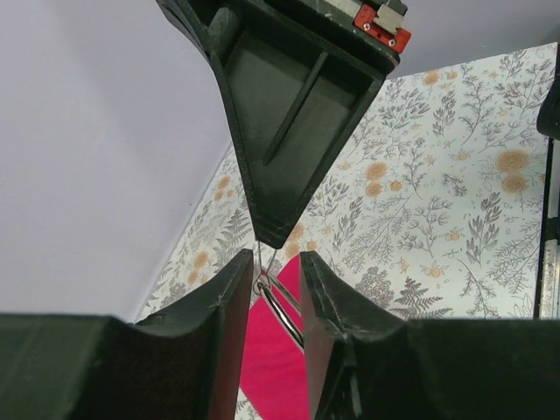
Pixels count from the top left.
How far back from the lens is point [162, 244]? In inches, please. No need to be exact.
33 in
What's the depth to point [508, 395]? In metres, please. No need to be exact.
0.03 m
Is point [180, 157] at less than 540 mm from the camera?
no
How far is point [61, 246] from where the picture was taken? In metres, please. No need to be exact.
0.66 m
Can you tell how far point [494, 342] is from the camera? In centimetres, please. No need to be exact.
3 cm
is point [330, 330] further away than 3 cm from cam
yes
